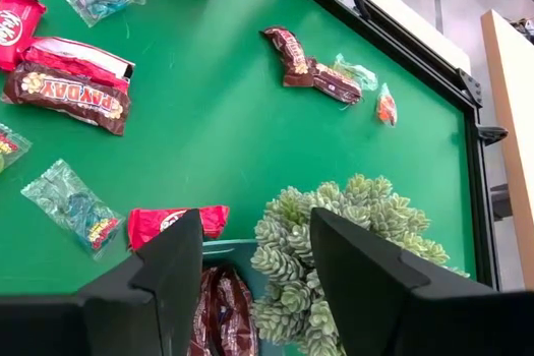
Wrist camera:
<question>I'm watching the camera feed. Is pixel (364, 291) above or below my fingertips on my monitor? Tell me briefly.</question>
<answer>Pixel (364, 291) appears below the fingertips in the shot.</answer>
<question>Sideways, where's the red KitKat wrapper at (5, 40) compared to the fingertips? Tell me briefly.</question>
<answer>0.189 metres to the left, approximately.</answer>
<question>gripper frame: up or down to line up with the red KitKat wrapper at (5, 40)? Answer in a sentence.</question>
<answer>It's up in the gripper's frame.</answer>
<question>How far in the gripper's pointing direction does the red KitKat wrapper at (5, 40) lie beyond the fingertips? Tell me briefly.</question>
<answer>0.191 metres along the approach axis.</answer>
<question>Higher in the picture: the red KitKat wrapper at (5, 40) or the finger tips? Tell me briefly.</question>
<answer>The red KitKat wrapper at (5, 40) is higher in the picture.</answer>
